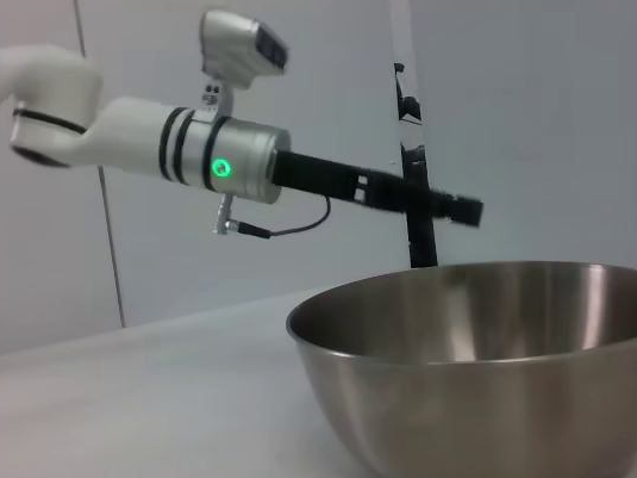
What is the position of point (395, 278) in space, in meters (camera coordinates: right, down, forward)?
(0.057, 0.029, 0.532)

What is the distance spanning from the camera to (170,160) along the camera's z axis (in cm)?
52.2

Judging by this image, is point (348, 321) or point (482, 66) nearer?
point (348, 321)

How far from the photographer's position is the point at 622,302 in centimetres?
46.1

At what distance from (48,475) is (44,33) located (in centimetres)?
49.6

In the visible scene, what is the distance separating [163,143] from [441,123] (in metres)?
0.513

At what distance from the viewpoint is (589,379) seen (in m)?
0.338

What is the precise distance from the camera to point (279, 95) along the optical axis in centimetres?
92.2

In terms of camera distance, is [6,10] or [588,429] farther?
[6,10]

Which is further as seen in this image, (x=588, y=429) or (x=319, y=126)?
(x=319, y=126)

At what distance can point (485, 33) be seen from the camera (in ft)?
2.741

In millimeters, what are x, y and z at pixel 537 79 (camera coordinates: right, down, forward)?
(236, -172, 777)

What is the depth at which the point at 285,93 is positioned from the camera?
924mm

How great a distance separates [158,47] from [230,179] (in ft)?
1.318

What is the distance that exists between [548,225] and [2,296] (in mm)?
614

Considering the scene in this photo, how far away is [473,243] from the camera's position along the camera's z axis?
941 millimetres

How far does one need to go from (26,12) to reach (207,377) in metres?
0.446

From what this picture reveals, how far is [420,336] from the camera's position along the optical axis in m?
0.526

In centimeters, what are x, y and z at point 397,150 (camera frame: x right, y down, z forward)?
(11.0, -12.3, 100.4)

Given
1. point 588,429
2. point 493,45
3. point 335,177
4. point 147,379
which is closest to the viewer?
point 588,429

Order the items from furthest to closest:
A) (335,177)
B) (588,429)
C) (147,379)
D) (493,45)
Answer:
(493,45), (147,379), (335,177), (588,429)

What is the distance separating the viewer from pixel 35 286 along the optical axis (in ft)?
2.709

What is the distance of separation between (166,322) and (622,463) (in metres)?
0.617
